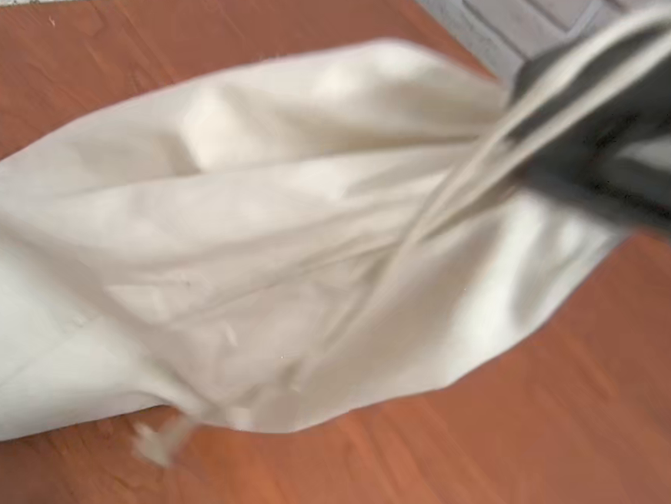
### Where along the depth axis is the surface at (511, 284), counting from the camera? Report lengths in m.
0.119 meters

### So how far away from us is the surface at (94, 4) in this picture? Report lengths in m.
0.451 meters

### am i right that the surface at (651, 485) is further from camera than the surface at (69, 408)
Answer yes or no.
yes

### In this image, which is closer: the surface at (534, 150) or the surface at (655, 369)?
the surface at (534, 150)

